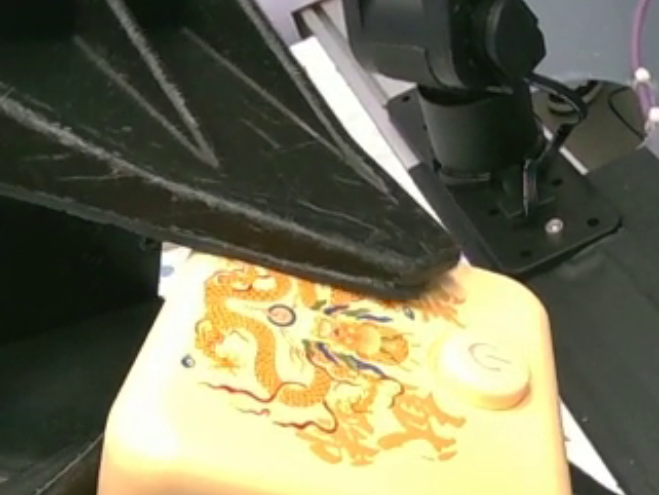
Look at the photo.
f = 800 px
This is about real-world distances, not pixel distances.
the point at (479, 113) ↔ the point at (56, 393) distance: 32.7 cm
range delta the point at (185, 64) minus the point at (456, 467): 4.9 cm
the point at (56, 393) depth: 15.7 cm
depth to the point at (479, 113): 43.8 cm
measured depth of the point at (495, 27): 38.2 cm
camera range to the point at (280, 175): 12.0 cm
